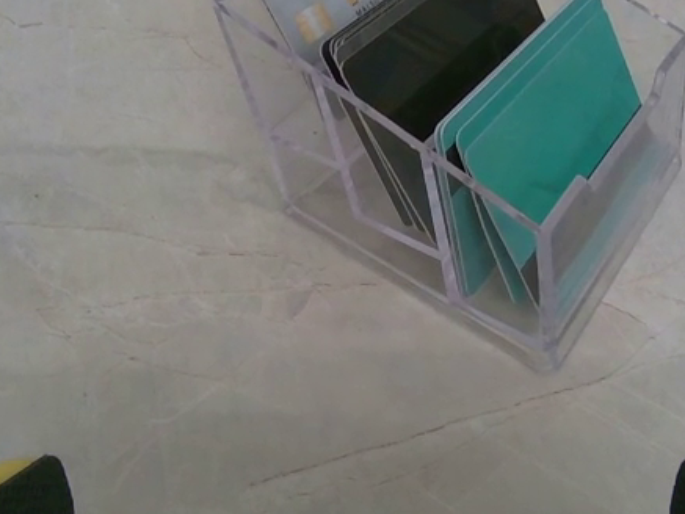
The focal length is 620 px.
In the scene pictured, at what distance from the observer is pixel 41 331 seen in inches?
6.74

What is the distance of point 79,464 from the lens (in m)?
0.149

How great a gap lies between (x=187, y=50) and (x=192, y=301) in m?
0.121

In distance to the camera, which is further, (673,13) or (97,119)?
(673,13)

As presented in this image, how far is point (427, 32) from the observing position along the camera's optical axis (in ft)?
0.529

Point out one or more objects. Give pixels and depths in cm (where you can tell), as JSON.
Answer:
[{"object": "credit cards", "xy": [547, 119], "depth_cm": 16.4}, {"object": "clear plastic box", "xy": [561, 293]}]

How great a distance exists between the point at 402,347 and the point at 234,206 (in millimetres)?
72

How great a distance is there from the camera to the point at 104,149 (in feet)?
0.701

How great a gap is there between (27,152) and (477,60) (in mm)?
152

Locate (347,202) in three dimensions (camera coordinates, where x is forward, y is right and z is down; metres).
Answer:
(0.199, 0.002, -0.017)

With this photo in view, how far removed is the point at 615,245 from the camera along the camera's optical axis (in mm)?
189

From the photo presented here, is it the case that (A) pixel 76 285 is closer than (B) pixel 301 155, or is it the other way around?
(A) pixel 76 285

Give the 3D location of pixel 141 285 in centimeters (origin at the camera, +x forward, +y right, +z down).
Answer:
(18.0, -5.8, 0.8)

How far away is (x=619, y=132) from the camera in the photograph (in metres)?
0.183

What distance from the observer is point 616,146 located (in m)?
0.162

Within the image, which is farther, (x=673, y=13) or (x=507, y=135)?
(x=673, y=13)

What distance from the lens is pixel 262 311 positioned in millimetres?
176

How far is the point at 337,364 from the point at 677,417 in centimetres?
9.1
